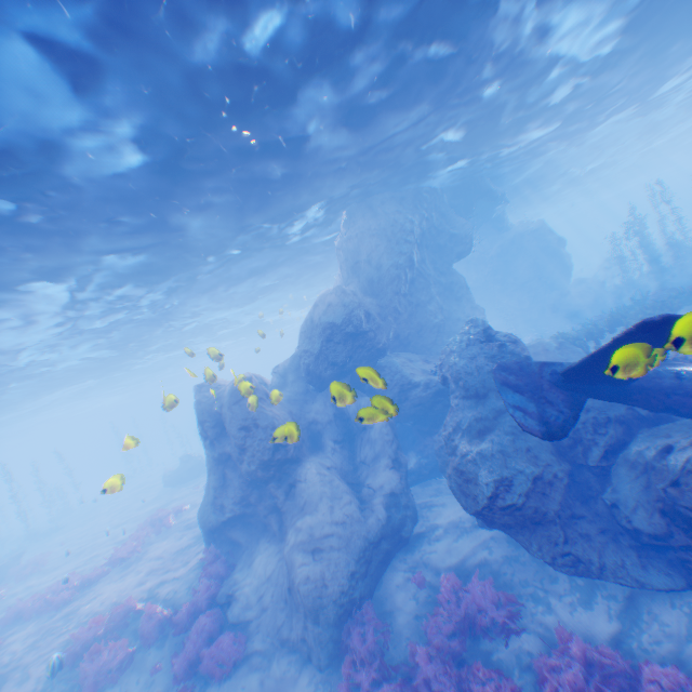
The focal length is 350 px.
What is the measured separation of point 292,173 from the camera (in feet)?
42.7

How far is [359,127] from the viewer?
11852 mm

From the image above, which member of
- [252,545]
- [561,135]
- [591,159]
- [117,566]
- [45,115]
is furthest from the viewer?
[591,159]

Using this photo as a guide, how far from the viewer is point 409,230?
17.9m

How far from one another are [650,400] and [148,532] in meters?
24.0

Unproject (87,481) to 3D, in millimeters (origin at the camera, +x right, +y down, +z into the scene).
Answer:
(-55571, 29120, 74250)

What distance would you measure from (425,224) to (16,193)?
17147 mm

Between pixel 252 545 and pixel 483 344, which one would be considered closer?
pixel 483 344

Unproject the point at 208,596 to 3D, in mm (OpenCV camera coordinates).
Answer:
(-4638, 8421, 11641)

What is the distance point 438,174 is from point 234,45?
46.8 feet

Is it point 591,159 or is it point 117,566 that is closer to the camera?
point 117,566

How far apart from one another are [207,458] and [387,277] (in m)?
11.3

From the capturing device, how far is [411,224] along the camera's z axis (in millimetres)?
18109

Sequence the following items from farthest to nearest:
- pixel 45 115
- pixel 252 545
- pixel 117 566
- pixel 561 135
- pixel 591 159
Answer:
1. pixel 591 159
2. pixel 561 135
3. pixel 117 566
4. pixel 252 545
5. pixel 45 115

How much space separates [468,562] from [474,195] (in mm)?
21275

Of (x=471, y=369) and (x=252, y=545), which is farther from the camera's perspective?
(x=252, y=545)

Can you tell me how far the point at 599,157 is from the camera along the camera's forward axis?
3034cm

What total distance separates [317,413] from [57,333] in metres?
16.1

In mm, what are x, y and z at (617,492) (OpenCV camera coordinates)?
(6459, 3480, 8219)

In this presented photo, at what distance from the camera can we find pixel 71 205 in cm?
998

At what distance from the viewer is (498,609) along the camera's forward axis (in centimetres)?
865

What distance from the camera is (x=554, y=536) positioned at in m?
8.15

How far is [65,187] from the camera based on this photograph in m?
9.21
